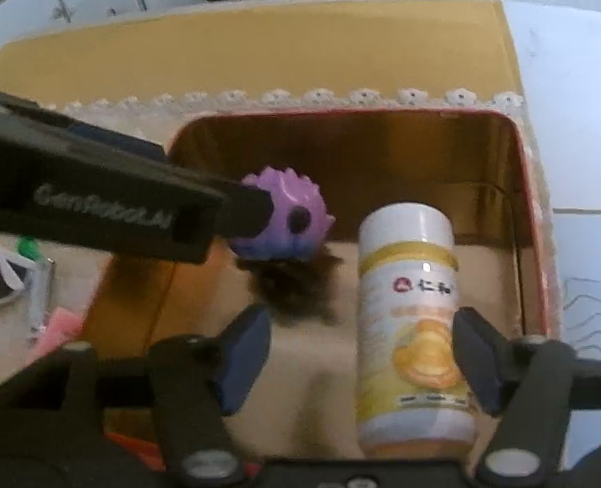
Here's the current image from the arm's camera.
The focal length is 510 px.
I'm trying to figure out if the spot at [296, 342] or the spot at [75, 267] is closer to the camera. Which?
The nearer one is the spot at [296, 342].
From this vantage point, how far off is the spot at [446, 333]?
Looks like 18.4 centimetres.
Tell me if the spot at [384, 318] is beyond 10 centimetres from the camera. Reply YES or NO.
YES
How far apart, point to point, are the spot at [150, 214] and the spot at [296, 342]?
They're about 14.9 centimetres apart.
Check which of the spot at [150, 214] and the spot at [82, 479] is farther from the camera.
The spot at [150, 214] is further away.
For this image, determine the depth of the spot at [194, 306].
Around 27.6 centimetres.
